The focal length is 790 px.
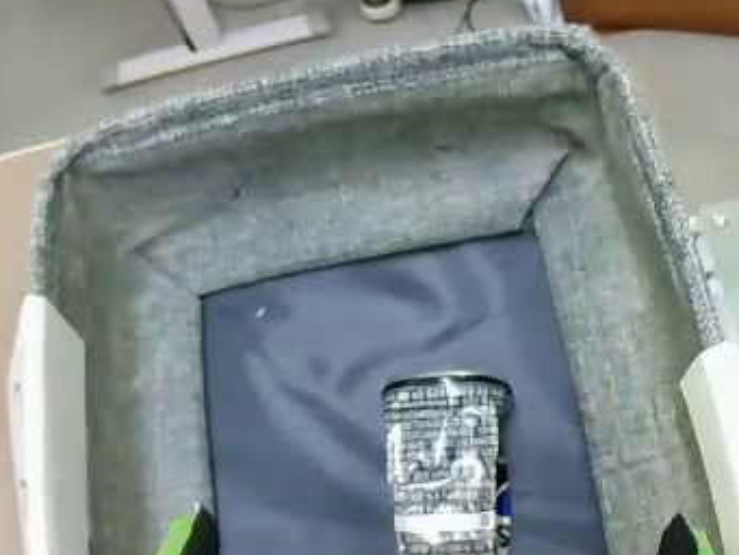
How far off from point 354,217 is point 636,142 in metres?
0.133

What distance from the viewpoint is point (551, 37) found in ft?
0.896

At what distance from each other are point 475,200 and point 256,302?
108mm

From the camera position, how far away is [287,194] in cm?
33.7

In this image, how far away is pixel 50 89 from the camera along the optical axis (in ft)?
5.509

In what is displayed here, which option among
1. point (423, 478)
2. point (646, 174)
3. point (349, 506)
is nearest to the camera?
point (646, 174)

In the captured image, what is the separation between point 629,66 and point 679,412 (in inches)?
51.49

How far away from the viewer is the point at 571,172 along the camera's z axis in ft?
1.085

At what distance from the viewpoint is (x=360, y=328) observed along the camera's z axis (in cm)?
34.3

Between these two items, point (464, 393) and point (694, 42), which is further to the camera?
point (694, 42)

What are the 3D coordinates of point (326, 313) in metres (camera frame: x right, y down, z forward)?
(-0.019, 0.016, 0.348)

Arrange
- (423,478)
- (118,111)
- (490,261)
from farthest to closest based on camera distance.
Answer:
(118,111)
(490,261)
(423,478)

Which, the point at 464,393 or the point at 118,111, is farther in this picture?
the point at 118,111

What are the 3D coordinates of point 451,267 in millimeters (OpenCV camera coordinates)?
(36, -5, 348)

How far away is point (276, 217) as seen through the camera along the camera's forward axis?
13.53 inches

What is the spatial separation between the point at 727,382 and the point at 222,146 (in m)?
0.203

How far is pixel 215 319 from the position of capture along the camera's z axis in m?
0.352

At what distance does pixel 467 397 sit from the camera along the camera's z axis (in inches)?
10.93

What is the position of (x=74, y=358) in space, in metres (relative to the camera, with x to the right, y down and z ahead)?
(-0.110, 0.029, 0.279)

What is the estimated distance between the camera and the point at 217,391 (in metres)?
0.340

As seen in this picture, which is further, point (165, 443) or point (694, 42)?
point (694, 42)

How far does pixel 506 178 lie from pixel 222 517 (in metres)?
0.189

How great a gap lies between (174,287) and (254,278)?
3.7 centimetres
